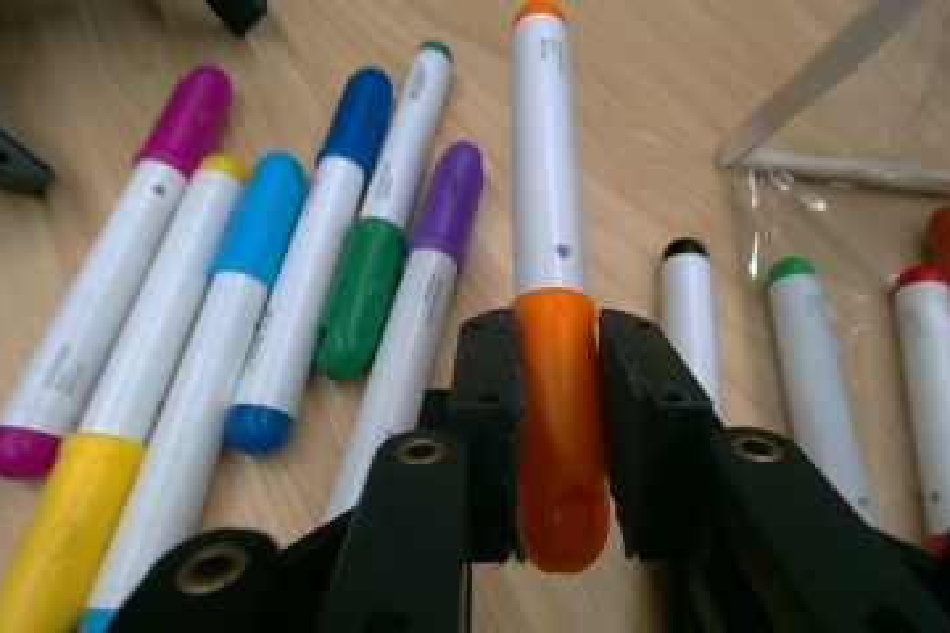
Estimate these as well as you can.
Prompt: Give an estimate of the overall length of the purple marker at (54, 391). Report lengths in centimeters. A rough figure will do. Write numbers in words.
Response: thirteen centimetres

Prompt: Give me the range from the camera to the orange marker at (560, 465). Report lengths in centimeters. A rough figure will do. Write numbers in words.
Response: nine centimetres

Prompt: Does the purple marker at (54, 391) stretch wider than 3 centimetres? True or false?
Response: false

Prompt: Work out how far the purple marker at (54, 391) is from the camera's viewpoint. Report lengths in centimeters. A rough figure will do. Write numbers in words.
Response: thirteen centimetres

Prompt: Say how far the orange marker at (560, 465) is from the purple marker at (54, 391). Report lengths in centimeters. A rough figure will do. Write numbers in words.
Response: twelve centimetres

